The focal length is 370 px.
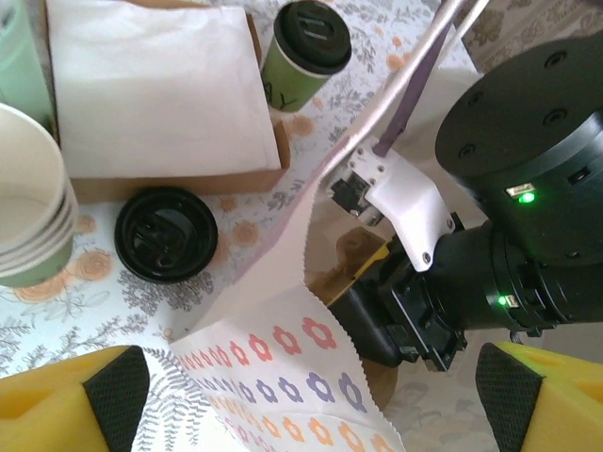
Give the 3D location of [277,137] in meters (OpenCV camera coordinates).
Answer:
(-0.030, -0.096, 0.397)

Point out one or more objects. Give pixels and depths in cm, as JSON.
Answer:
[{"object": "paper bag", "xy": [283, 363], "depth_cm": 14.7}]

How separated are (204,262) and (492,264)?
0.820 ft

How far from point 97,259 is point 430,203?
293mm

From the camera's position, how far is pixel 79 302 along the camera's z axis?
1.040 ft

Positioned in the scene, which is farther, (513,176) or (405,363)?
(405,363)

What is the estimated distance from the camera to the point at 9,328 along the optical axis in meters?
0.291

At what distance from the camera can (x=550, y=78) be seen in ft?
0.372

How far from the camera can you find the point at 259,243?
405mm

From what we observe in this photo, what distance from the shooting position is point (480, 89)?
138 mm

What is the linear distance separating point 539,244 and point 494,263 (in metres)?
0.044

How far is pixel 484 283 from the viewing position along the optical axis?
0.591 ft

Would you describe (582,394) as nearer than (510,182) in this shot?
Yes

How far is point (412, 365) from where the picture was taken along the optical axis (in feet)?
0.912

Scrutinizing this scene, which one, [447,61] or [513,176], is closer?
[513,176]

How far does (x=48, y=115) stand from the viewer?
305 mm

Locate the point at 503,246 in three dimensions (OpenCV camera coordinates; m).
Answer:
(0.095, 0.009, 0.174)

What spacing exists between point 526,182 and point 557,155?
0.038 feet
